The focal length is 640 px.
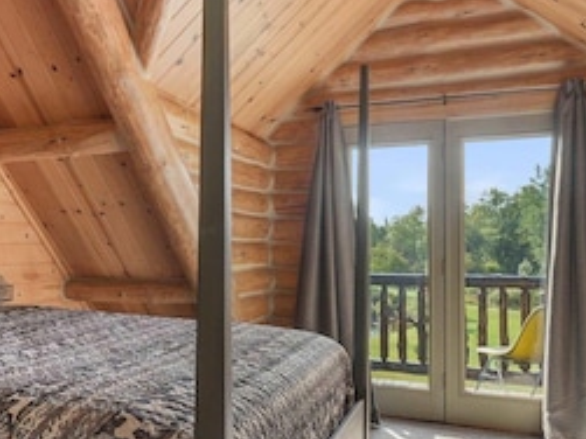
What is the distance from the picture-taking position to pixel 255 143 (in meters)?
4.36

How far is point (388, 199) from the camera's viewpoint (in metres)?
4.47

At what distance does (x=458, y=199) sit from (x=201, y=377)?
11.2ft

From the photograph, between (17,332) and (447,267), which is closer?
(17,332)

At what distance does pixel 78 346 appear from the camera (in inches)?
76.4

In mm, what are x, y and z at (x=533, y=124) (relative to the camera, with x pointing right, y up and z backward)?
(1395, 563, -4187)

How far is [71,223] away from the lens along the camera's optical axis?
3.78 metres

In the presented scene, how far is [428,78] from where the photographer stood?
13.9ft

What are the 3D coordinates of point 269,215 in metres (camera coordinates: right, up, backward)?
(-0.20, 0.02, -4.60)

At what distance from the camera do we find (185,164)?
3.31m

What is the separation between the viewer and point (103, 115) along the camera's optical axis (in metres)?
3.16

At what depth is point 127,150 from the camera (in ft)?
10.1

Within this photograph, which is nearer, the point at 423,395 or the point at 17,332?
the point at 17,332

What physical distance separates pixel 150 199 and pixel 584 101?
8.27ft

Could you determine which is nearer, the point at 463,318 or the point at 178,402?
the point at 178,402

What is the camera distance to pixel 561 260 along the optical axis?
12.9 ft

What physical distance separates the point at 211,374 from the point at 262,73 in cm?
286

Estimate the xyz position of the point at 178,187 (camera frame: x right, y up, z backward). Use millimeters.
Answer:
(-605, 159, -3215)

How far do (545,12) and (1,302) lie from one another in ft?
11.2

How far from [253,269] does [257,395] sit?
279cm

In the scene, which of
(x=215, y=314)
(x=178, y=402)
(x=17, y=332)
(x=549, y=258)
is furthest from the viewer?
(x=549, y=258)

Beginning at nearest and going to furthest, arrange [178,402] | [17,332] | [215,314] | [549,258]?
[215,314]
[178,402]
[17,332]
[549,258]

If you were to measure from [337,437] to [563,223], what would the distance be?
2415 mm
